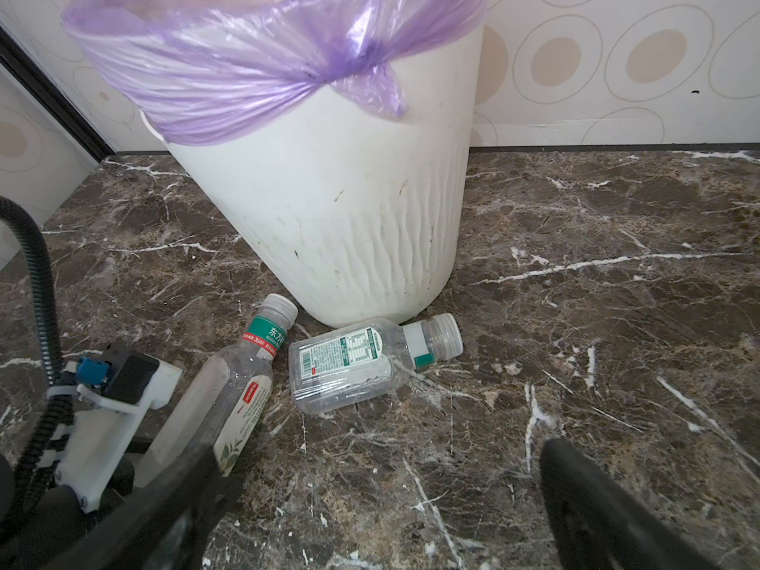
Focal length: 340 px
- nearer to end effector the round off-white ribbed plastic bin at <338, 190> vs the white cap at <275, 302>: round off-white ribbed plastic bin
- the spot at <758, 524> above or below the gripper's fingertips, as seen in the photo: below
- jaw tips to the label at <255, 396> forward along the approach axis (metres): 0.170
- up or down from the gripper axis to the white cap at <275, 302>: down
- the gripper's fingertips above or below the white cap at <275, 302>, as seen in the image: below
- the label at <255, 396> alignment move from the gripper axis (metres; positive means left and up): +0.114, -0.156
